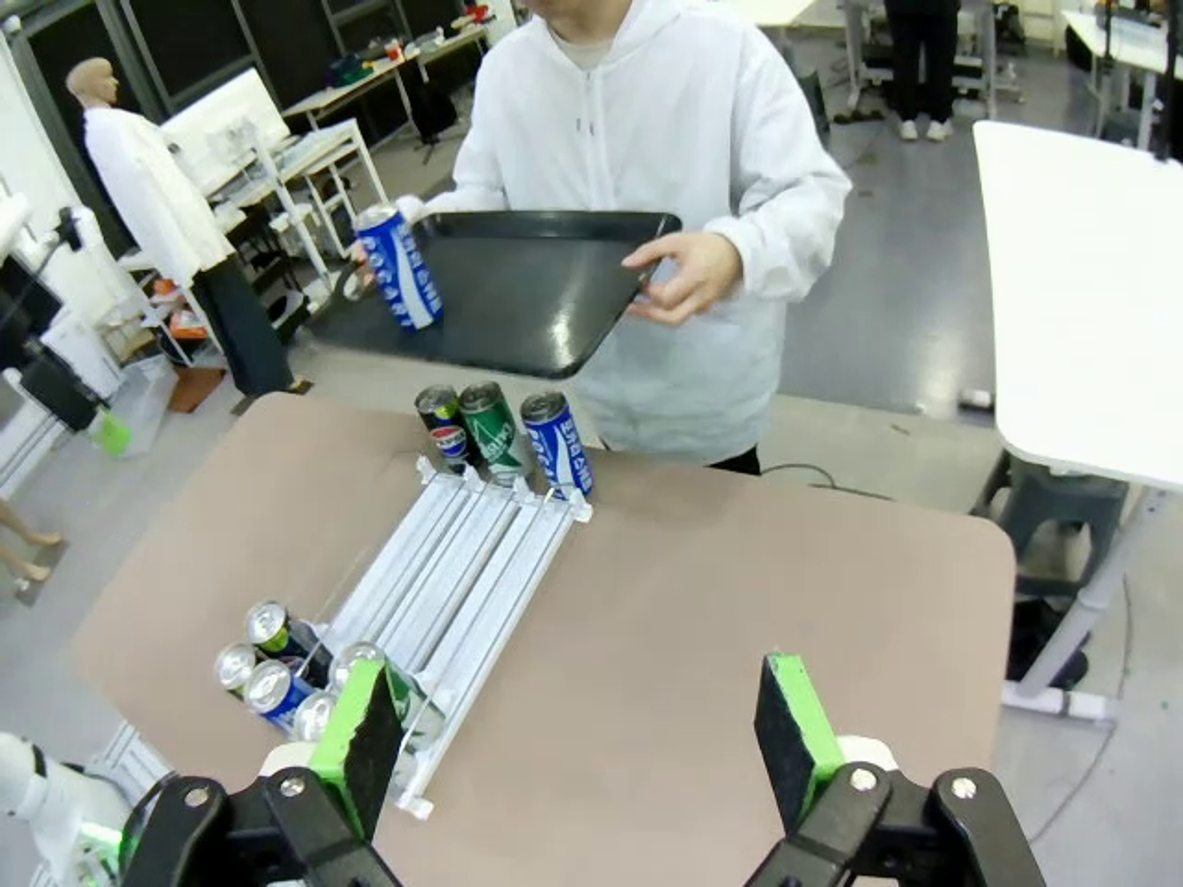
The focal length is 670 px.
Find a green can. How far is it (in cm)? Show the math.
Pixel: (487, 411)
Opposite edges: (474, 384), (518, 475)
Apparent size = sqrt((518 - 474)^2 + (475 - 384)^2) = 101 px
Real size: about 12.1 cm
Distance from the camera = focal length * real size / apparent size = 670 * 12.1 / 101 = 80.3 cm
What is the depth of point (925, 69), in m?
2.83
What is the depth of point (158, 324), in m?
2.83
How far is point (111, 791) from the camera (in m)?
0.74
